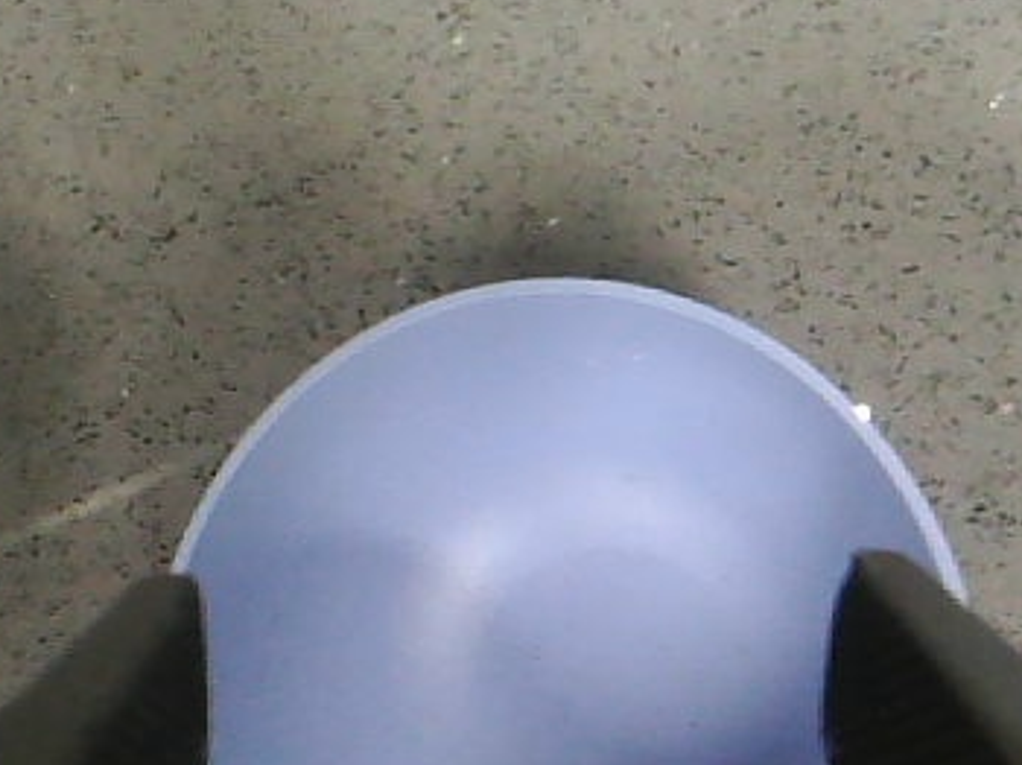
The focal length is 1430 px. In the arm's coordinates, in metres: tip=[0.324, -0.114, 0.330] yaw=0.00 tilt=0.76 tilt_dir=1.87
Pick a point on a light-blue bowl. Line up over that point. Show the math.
Light-blue bowl: pixel (521, 559)
Where the gripper would land: (797, 749)
Error right in the image ~ -0.058 m
Error up in the image ~ 0.043 m
Image right, in the arm's axes = (cos(yaw), sin(yaw)) = (cos(0.00), sin(0.00)) = (1.000, 0.000)
Image up, in the arm's axes = (-sin(yaw), cos(yaw)) = (0.000, 1.000)
Move = error right * image right + error up * image up = -0.058 * (1.000, 0.000) + 0.043 * (0.000, 1.000) = (-0.058, 0.043) m
New position = tip + move = (0.324, -0.114) + (-0.058, 0.043) = (0.266, -0.071) m
Distance to move = sqrt((-0.058)**2 + 0.043**2) = 0.072 m
Lined up already (within 0.02 m)? 0.072 >= 0.02, so no
